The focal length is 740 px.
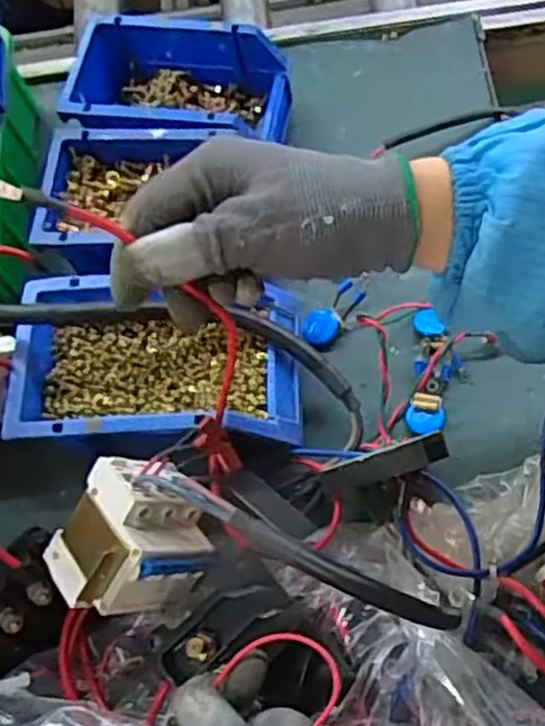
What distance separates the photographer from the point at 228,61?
2.093 feet

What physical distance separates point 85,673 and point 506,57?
0.654 m

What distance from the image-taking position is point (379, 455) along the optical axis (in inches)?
17.62

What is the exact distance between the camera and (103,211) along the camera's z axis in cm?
58.5

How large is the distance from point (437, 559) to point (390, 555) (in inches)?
1.47

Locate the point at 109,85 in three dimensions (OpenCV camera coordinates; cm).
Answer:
(-12.9, -22.8, 65.1)

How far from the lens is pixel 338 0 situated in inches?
41.06

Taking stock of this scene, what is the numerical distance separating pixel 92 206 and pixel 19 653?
0.318m

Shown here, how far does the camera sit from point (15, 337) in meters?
0.519

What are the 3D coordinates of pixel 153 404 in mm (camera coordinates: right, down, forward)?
(-76, 29, 515)

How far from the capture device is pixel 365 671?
395 millimetres

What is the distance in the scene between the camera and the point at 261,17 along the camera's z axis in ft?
2.507

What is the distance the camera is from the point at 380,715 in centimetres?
38.9

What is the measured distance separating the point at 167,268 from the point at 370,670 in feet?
0.788

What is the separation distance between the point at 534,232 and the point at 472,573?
0.207m

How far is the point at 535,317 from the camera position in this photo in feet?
1.124

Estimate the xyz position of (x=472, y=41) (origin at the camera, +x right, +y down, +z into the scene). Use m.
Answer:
(0.180, -0.282, 0.650)

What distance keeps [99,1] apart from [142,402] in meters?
0.482
